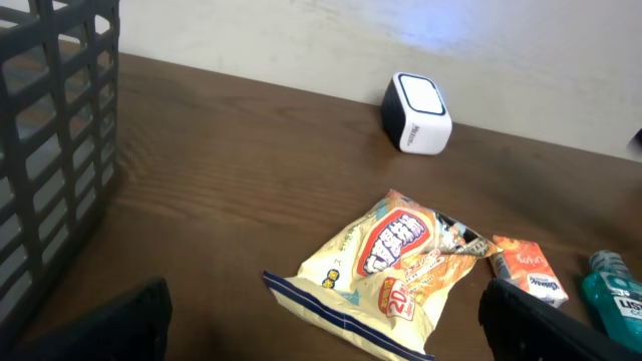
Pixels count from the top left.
Prompt: How far do the fingertips need to slide left or right to match up with the blue Listerine bottle in cm? Just the number. Use signs: + is right.
Response: 29

Prompt: Is the snack bag @ (368, 289) beyond where the jaws end up after a 6 cm advance along their pointing direction?
Response: Yes

Prompt: How far forward must the end effector still travel before its fingertips come level with the blue Listerine bottle in cm? Just the number.
Response: 17

